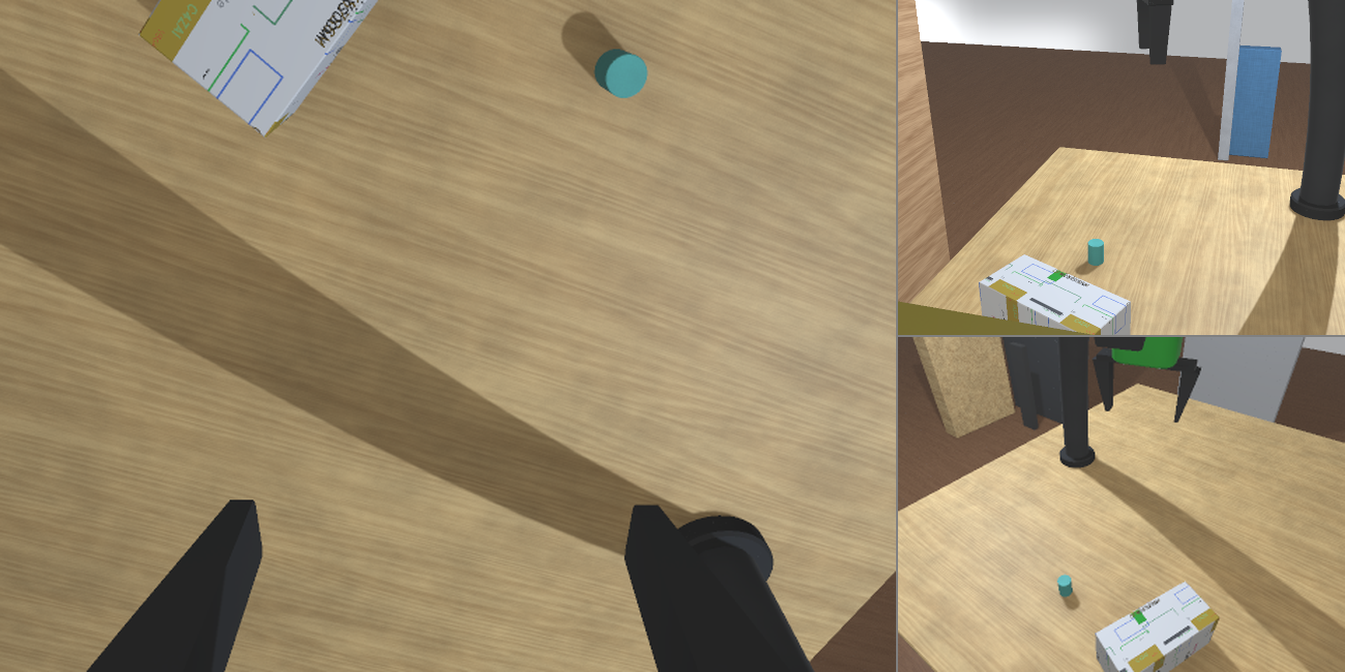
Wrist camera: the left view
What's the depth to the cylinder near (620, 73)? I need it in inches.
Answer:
13.7
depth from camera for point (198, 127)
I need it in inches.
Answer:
15.4
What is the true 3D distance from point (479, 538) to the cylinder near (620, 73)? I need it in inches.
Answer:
14.7
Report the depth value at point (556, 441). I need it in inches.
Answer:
19.7
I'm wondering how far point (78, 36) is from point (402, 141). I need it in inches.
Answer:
7.4
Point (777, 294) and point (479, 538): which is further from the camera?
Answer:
point (479, 538)
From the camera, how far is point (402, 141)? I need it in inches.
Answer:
15.6
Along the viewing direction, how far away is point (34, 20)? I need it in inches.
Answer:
14.3
